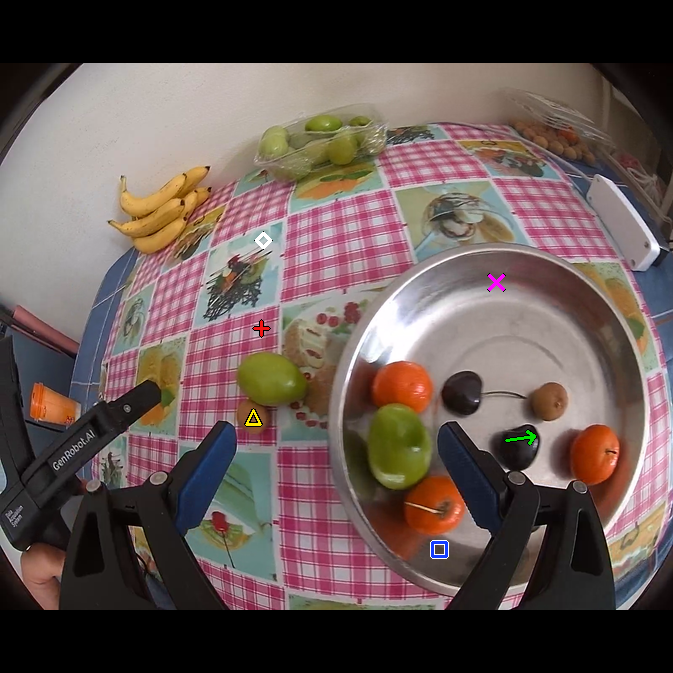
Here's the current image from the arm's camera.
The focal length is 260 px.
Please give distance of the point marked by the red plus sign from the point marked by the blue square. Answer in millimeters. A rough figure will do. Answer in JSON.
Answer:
{"value_mm": 231}
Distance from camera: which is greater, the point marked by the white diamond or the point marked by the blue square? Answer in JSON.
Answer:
{"value": "point marked by the white diamond"}
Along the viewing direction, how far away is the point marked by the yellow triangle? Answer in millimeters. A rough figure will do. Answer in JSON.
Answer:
{"value_mm": 185}
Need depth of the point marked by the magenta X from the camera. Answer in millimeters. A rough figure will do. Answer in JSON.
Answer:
{"value_mm": 164}
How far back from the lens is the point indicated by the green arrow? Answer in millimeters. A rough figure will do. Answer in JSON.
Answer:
{"value_mm": 115}
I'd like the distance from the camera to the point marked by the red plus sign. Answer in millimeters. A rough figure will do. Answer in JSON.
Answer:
{"value_mm": 234}
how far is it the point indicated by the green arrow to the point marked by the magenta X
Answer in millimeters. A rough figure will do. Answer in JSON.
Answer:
{"value_mm": 115}
